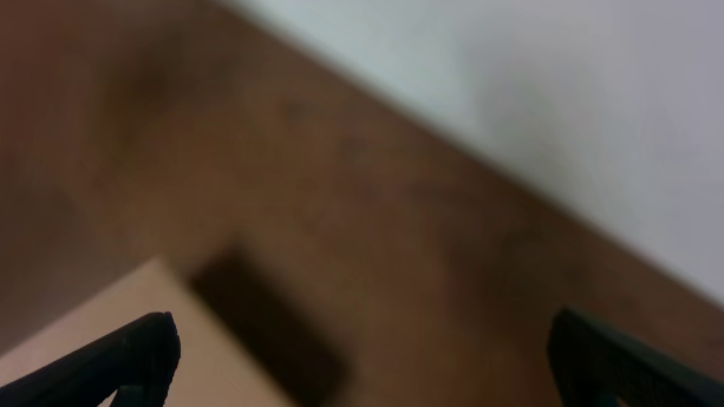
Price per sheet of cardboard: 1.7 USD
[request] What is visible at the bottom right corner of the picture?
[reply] It is a black finger of the gripper.
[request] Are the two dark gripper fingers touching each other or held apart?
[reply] The two gripper fingers are held apart.
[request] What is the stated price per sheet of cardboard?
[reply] 1.7 USD
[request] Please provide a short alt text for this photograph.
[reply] A blurry close-up shows a brown surface with pale areas at two corners and dark gripper tips at the lower edge.
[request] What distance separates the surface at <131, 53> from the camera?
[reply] That's 0.486 m.
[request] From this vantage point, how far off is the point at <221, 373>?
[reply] Approximately 0.288 m.
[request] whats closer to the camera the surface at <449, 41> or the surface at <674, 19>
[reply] The surface at <674, 19> is nearer the lens.
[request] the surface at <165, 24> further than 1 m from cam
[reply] No.
